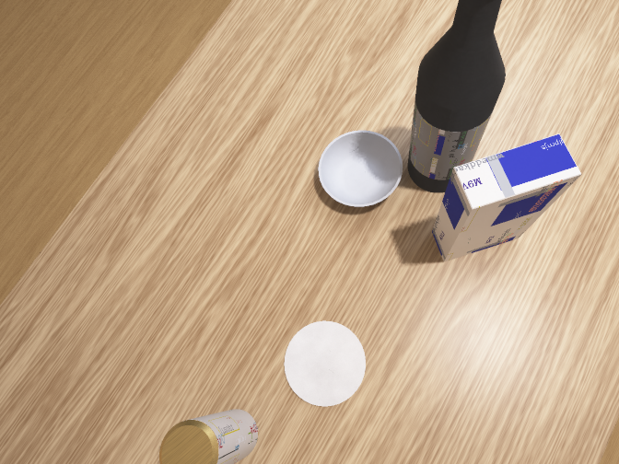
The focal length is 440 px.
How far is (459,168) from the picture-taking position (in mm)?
369

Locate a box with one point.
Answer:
(501, 196)

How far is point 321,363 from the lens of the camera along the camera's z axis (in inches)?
20.12

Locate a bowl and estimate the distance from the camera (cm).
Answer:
(360, 168), 57.8 cm

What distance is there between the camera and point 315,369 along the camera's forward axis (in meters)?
0.510

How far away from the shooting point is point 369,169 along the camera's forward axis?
1.887 feet

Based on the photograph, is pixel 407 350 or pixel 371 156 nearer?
pixel 407 350

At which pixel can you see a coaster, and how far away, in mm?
(324, 364), 510 mm

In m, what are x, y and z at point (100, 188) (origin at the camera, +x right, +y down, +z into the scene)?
(-0.293, -0.062, 0.637)

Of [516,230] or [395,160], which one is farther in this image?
[395,160]

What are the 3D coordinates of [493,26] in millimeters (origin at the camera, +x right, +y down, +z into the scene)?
(137, -153, 324)

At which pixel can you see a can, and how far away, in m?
[210,439], 0.382 m

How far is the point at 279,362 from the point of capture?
523 millimetres

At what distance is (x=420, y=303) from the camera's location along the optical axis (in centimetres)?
51.7

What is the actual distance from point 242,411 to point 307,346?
100mm

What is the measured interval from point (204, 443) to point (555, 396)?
0.364 metres

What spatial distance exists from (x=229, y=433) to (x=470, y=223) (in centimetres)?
29.5

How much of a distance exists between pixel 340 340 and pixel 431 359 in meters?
0.105

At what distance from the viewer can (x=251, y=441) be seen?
0.476 metres

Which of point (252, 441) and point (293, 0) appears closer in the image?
point (252, 441)

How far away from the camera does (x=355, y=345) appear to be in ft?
1.677
